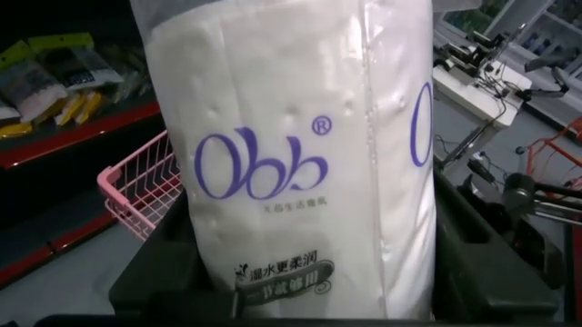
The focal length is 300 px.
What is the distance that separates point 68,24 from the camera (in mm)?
868

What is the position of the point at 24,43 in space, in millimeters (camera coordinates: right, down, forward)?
(-711, -327, 789)

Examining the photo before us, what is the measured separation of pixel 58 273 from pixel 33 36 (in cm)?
76.6

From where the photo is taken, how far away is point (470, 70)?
4.140ft

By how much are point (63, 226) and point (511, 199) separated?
1838 mm

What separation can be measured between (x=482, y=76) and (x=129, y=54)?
1.491 m

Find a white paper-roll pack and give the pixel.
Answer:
(291, 135)

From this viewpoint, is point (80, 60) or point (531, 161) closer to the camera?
point (80, 60)

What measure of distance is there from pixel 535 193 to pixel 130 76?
5.625 feet

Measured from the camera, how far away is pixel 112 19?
953 mm

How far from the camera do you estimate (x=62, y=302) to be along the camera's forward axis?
975 mm

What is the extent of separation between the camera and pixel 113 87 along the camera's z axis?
2.809 ft

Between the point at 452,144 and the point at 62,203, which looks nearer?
the point at 62,203

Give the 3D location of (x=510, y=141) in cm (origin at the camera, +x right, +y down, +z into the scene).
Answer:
(200.9, -21.2, 265.4)

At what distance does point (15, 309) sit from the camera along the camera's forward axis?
0.931m

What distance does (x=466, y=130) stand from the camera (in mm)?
2368

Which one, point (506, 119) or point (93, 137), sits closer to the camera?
point (93, 137)

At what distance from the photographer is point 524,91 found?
139.0cm
